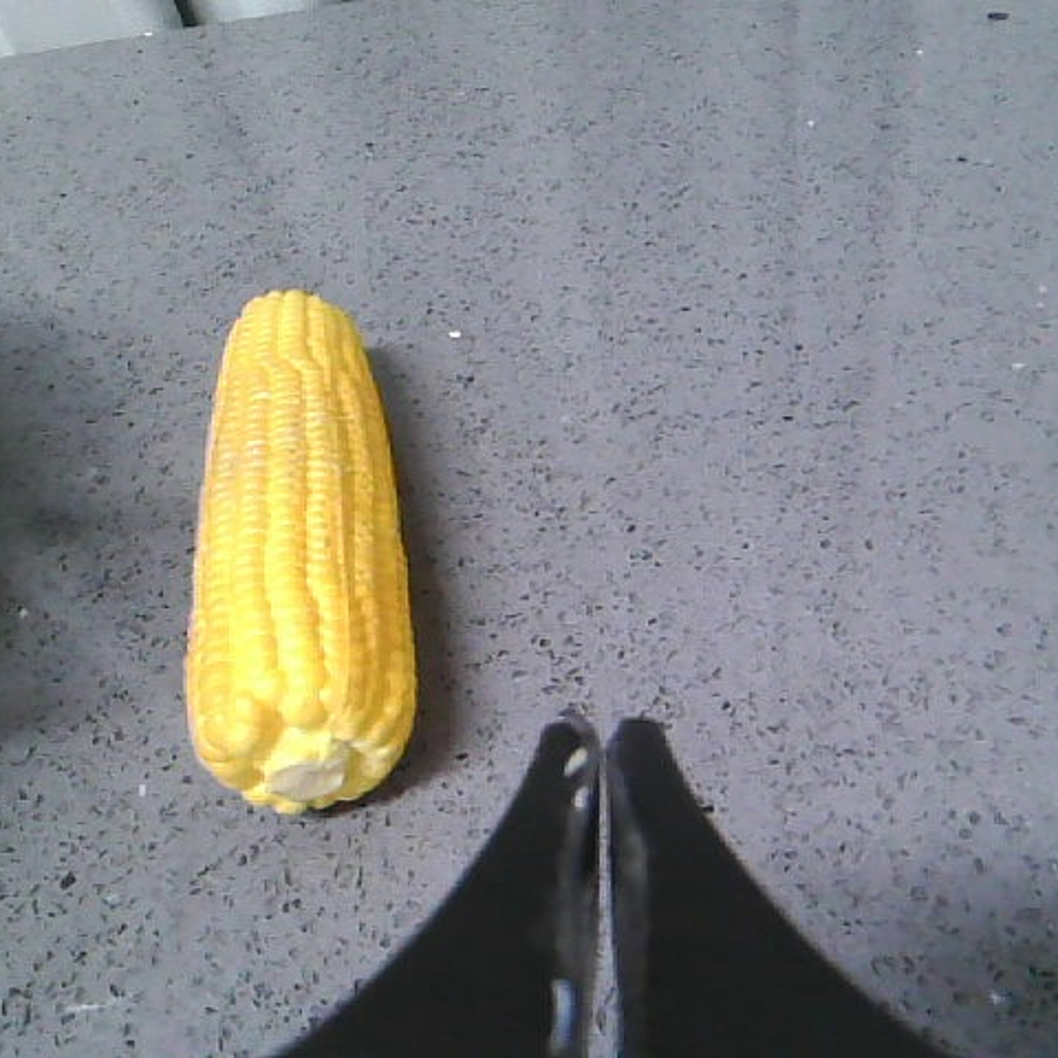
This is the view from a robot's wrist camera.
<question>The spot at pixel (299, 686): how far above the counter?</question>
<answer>about 1.8 inches</answer>
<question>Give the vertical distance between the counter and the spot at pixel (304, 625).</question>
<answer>about 1.9 inches</answer>
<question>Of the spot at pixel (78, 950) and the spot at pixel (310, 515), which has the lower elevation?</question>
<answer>the spot at pixel (78, 950)</answer>
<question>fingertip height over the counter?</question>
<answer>about 5.0 inches</answer>
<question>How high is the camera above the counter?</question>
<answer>about 9.3 inches</answer>
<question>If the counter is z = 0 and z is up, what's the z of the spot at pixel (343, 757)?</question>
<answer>about 1.1 inches</answer>
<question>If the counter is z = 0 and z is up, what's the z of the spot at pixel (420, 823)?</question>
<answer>about 0.0 inches</answer>
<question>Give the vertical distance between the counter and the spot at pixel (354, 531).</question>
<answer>about 1.6 inches</answer>
